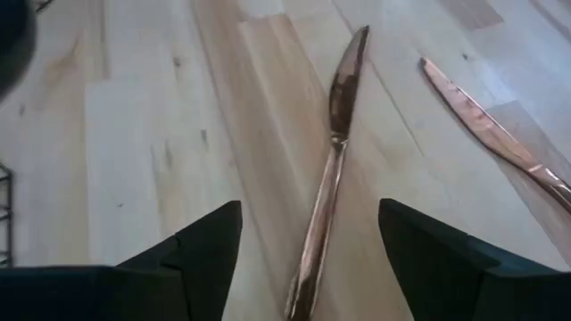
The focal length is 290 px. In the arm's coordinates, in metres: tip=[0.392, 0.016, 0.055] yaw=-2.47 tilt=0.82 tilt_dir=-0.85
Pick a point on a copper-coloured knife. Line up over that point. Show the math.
Copper-coloured knife: pixel (483, 125)
Spot straight below the gripper: (311, 248)
Gap right in the picture: about 0.125 m
Gap up in the picture: about 0.086 m
Picture right, in the arm's axes = (cos(yaw), sin(yaw)) = (cos(-2.47), sin(-2.47)) = (-0.783, -0.622)
Picture up, in the arm's axes = (-sin(yaw), cos(yaw)) = (0.622, -0.783)
Move = gap right * picture right + gap up * picture up = 0.125 * (-0.783, -0.622) + 0.086 * (0.622, -0.783) = (-0.044, -0.145) m
New position = tip + move = (0.392, 0.016) + (-0.044, -0.145) = (0.348, -0.129) m
Length of the move = sqrt((-0.044)^2 + (-0.145)^2) = 0.152 m
Lined up before the move (within 0.02 m)? 0.152 >= 0.02, so no
